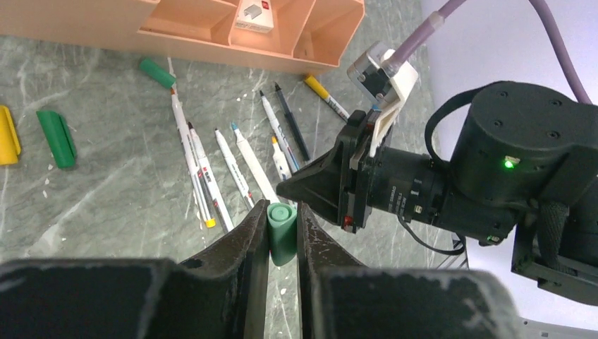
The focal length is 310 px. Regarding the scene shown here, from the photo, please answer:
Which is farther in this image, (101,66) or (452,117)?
(452,117)

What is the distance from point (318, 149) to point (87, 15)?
0.285 m

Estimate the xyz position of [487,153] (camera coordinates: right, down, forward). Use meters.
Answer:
(0.109, -0.010, 0.174)

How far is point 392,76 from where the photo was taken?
20.8 centimetres

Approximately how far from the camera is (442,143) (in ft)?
2.467

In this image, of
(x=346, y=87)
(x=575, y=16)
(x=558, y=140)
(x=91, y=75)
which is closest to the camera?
(x=558, y=140)

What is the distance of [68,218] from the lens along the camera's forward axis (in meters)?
0.226

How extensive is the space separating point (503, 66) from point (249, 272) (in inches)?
30.07

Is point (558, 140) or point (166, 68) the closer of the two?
point (558, 140)

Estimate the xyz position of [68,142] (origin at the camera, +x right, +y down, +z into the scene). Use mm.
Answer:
(-171, -22, 223)

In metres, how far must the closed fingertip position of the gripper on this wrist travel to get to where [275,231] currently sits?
0.031

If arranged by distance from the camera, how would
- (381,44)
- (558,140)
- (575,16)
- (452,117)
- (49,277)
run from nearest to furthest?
(49,277) → (558,140) → (381,44) → (575,16) → (452,117)

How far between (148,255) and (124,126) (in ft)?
0.368

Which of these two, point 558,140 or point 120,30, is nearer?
point 558,140

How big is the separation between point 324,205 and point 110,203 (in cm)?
18.7

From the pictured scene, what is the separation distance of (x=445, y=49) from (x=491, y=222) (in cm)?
62.9

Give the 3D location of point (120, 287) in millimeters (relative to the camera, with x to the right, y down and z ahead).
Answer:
(-19, 12, 32)

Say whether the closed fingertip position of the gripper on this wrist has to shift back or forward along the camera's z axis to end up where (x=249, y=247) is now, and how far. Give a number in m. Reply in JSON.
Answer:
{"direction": "back", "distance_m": 0.062}

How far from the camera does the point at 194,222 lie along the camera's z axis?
29.2 cm

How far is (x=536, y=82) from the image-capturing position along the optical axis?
60.7 centimetres

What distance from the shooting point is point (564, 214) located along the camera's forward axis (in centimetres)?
18.7

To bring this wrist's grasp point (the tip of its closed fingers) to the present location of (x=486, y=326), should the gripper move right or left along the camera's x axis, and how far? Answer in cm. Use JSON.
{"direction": "right", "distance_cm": 2.5}

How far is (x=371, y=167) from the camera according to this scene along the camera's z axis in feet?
0.763

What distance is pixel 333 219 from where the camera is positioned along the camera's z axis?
0.302m

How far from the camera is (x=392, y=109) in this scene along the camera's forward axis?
0.724ft

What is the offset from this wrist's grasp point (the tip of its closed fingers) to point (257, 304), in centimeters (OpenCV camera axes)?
(-0.5, 2.0, -6.4)

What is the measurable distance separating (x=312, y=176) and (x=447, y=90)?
0.595 metres
